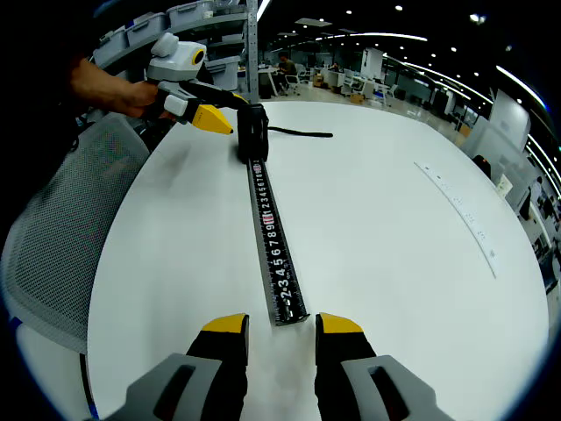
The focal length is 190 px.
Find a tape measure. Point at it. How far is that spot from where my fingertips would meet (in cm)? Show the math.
Where the fingertips would meet: pixel (288, 308), depth ≈ 12.5 cm
Tape measure: pixel (277, 267), depth ≈ 15.0 cm
Forward = object depth − fingertip depth = 15.0 − 12.5 = 2.5 cm
Right of the fingertips ≈ -0.9 cm
Down from the fingertips ≈ -2.5 cm
Straight-line distance = √(forward² + right² + down²) = √(2.5² + (-0.9)² + (-2.5)²) = 3.6 cm
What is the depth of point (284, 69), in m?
3.024
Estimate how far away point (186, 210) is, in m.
0.208
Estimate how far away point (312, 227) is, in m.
0.196
